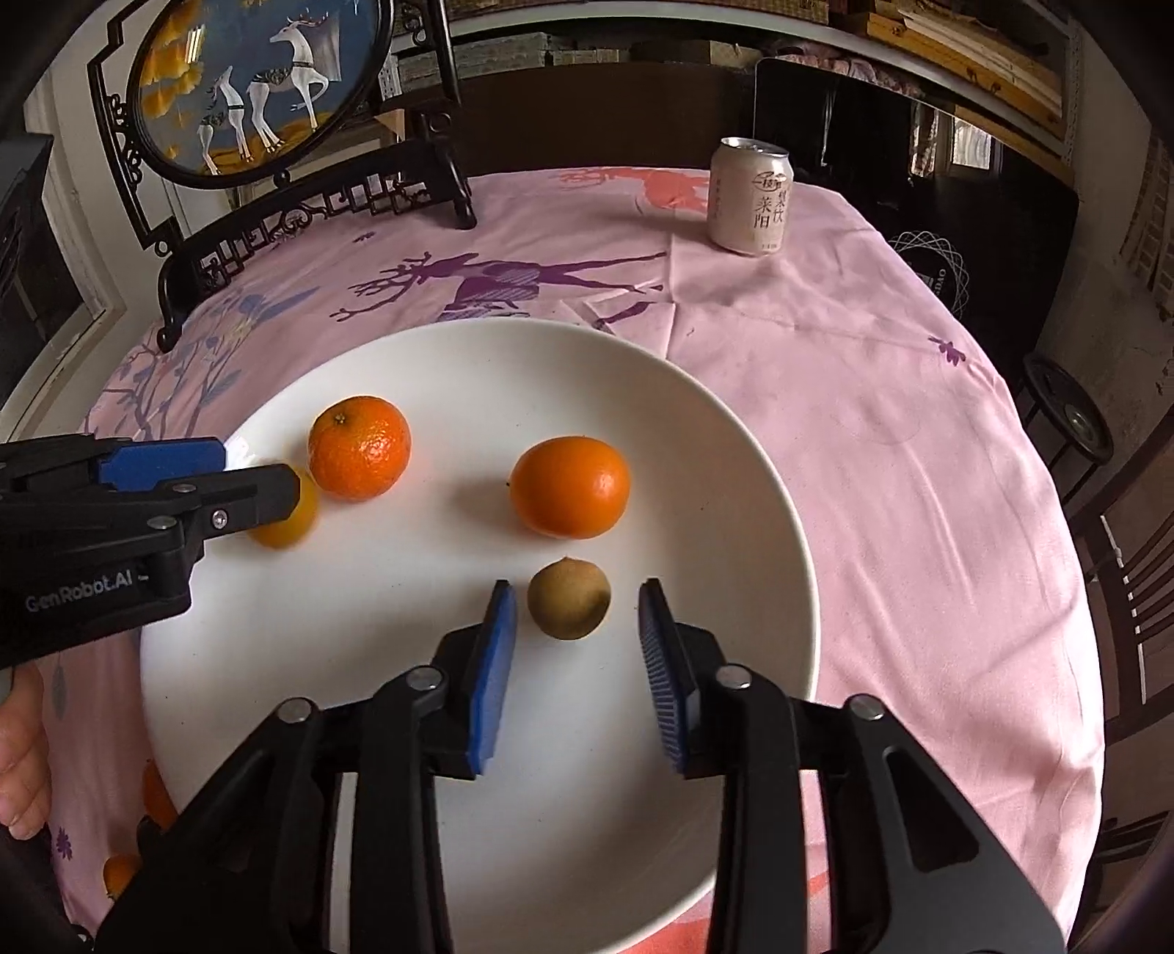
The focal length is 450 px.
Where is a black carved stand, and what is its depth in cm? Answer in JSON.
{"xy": [413, 173], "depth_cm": 37.2}
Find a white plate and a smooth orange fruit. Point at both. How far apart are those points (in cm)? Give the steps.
White plate: pixel (580, 846), depth: about 9.7 cm
Smooth orange fruit: pixel (569, 485), depth: about 14.2 cm
Difference across the image: about 10.3 cm
Depth difference = 14.2 - 9.7 = 4.5 cm
Total distance = sqrt(difference across the image^2 + depth difference^2) = sqrt(10.3^2 + 4.5^2) = 11.2 cm
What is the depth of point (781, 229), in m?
0.29
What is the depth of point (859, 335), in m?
0.23
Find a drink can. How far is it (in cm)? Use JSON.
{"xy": [752, 177], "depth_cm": 25.4}
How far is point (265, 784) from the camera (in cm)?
4.5
